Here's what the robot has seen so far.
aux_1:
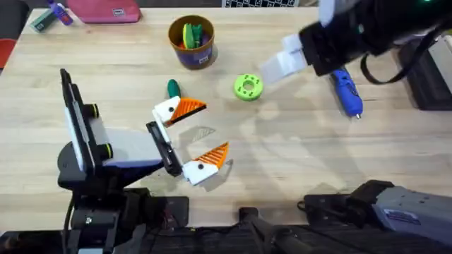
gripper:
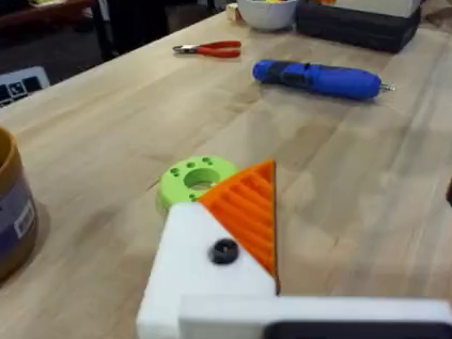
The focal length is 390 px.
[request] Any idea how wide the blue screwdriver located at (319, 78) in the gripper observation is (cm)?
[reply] 4.6 centimeters.
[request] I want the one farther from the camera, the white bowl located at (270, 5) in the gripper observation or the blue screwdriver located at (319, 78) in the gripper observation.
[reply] The white bowl.
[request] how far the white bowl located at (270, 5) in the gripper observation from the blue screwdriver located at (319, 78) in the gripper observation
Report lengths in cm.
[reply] 28.6 centimeters.
